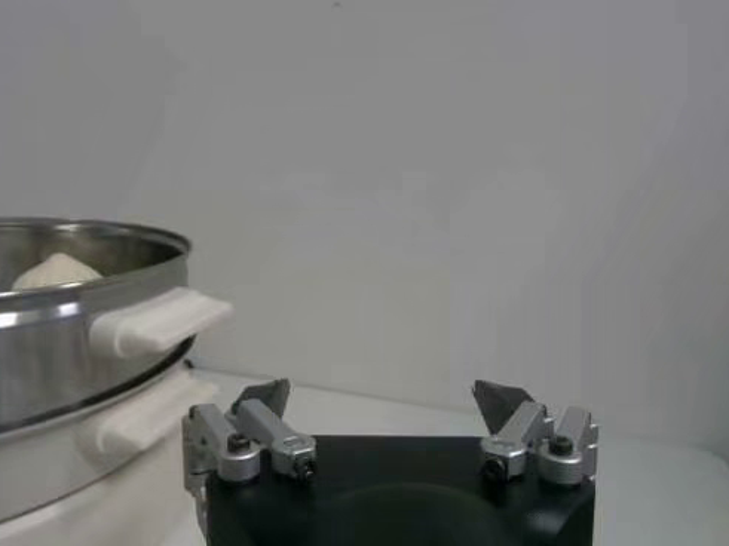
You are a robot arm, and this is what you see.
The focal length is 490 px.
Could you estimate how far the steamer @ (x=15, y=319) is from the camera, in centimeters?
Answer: In this image, the depth of the steamer @ (x=15, y=319) is roughly 23.7 centimeters.
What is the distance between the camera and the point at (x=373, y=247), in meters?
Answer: The distance between the lens and the point at (x=373, y=247) is 0.585 meters.
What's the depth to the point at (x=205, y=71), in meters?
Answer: The estimated depth of the point at (x=205, y=71) from the camera is 0.588 meters.
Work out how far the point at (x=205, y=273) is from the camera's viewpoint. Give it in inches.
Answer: The point at (x=205, y=273) is at a depth of 25.2 inches.
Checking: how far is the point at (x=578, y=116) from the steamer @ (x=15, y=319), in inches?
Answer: The direct distance between the point at (x=578, y=116) and the steamer @ (x=15, y=319) works out to 20.2 inches.
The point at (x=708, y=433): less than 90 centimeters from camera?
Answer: Yep.
